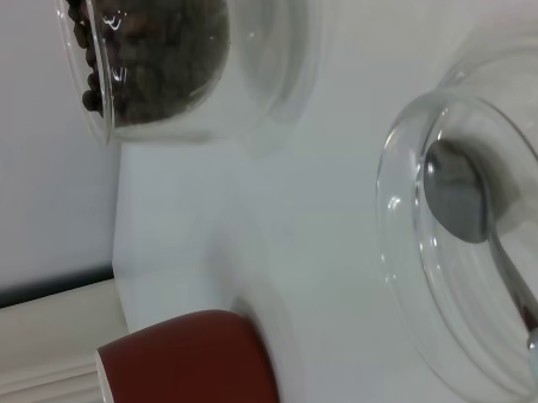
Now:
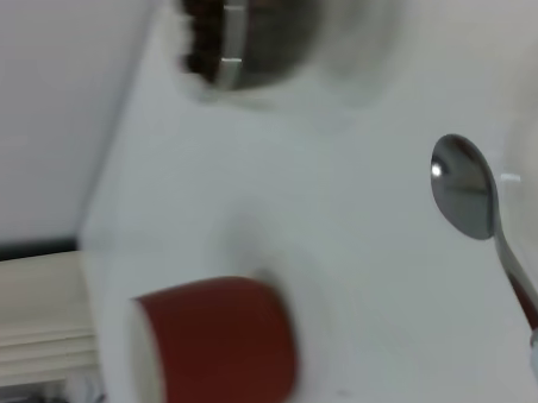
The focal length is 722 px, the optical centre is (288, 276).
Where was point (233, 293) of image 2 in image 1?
[205, 329]
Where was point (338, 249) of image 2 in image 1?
[294, 276]
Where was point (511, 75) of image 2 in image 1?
[405, 75]
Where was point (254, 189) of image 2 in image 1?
[222, 214]
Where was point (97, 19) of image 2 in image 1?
[71, 52]
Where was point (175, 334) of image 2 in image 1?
[139, 382]
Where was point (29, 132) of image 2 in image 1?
[34, 171]
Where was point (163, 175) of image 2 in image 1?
[157, 202]
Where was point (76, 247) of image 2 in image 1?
[113, 275]
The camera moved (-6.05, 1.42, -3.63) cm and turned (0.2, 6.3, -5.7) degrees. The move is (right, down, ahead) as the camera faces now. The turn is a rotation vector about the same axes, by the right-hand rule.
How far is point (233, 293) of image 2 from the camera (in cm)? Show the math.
Same point in image 1: (205, 329)
Lens distortion: small
Corrected for the turn = (205, 329) rotated by (-0.2, -6.3, 5.7) degrees = (118, 320)
Disparity in x = 118 − 233 = -115 px
Pixels from centre = 118 − 288 = -170 px
Depth = (focal length × move right − pixels from centre × move ahead) ÷ disparity = (722 × (-6.05) − (-170) × (-3.63)) ÷ (-115) = (-4368.1 − 617.1) ÷ (-115) = -4985.2 ÷ (-115) = 43.3 cm
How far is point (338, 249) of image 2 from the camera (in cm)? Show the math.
Same point in image 1: (294, 276)
Lens distortion: small
Corrected for the turn = (294, 276) rotated by (-0.2, -6.3, 5.7) degrees = (214, 275)
Disparity in x = 214 − 338 = -124 px
Pixels from centre = 214 − 288 = -74 px
Depth = (focal length × move right − pixels from centre × move ahead) ÷ disparity = (722 × (-6.05) − (-74) × (-3.63)) ÷ (-124) = (-4368.1 − 268.62) ÷ (-124) = -4636.72 ÷ (-124) = 37.4 cm
